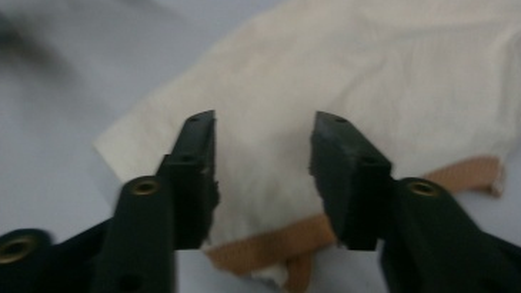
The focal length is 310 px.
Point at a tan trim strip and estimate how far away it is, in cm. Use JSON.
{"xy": [251, 253], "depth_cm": 11.1}
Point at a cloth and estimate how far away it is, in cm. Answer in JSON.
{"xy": [397, 46], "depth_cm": 16.6}
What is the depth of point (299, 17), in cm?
19.1
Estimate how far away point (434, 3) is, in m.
0.177
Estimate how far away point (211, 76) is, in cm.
16.6
